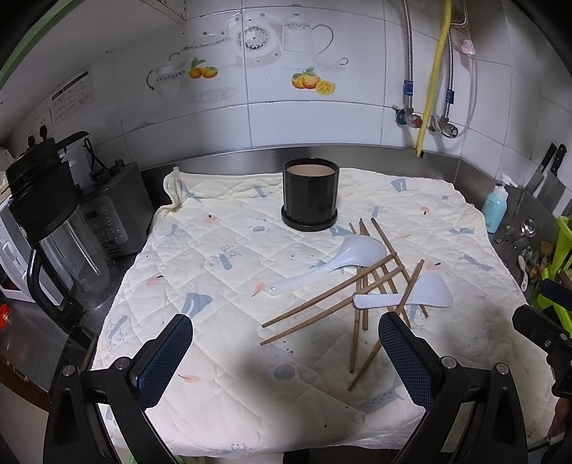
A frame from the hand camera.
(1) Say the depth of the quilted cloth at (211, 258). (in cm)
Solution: 36.9
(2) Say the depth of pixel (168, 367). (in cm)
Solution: 7.3
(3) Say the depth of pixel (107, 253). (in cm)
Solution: 34.0
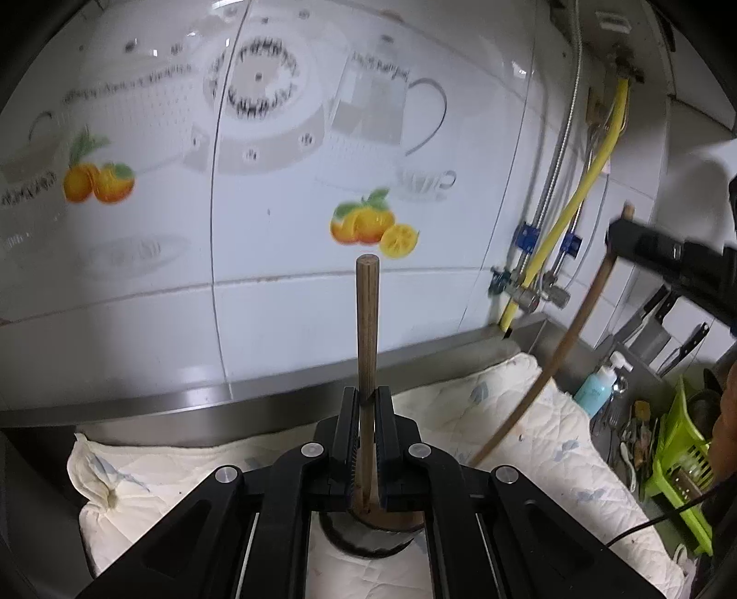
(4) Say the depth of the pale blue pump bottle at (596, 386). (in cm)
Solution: 42.5
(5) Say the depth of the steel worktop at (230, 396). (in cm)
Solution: 24.7
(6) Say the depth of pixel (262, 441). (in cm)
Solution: 28.3
